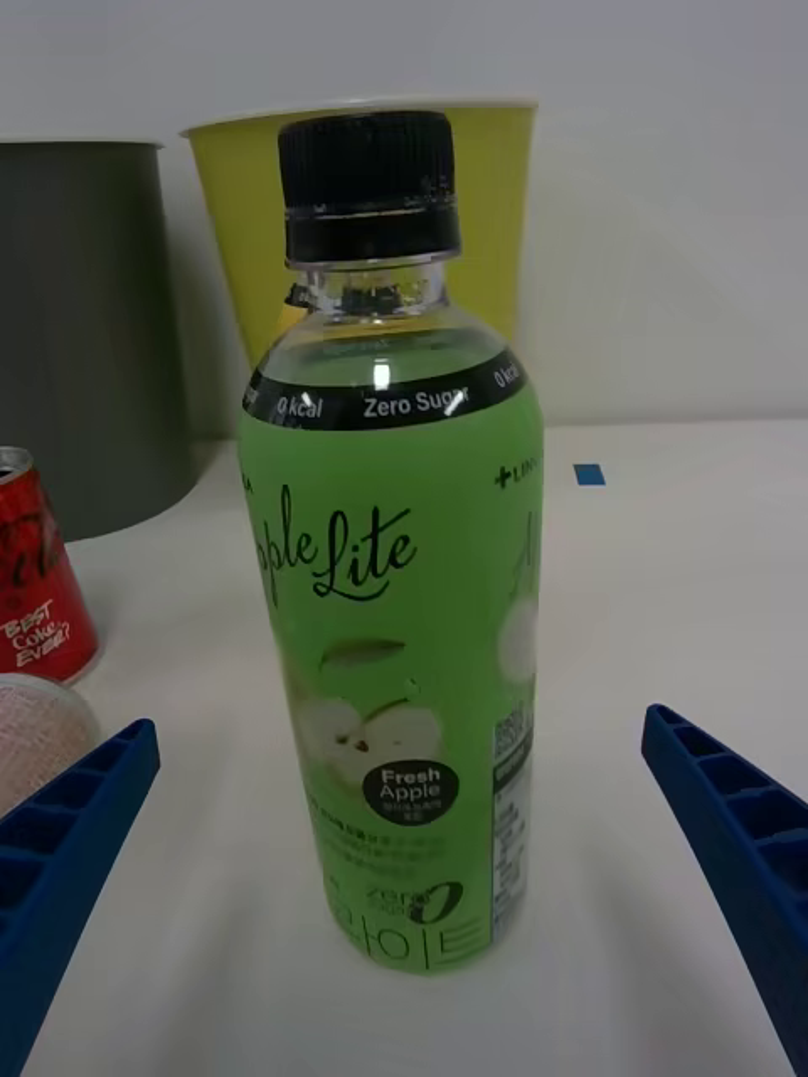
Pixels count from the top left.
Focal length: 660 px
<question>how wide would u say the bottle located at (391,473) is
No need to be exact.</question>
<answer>Probably around 0.06m.</answer>
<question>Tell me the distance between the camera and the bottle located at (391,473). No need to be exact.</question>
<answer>Around 0.11m.</answer>
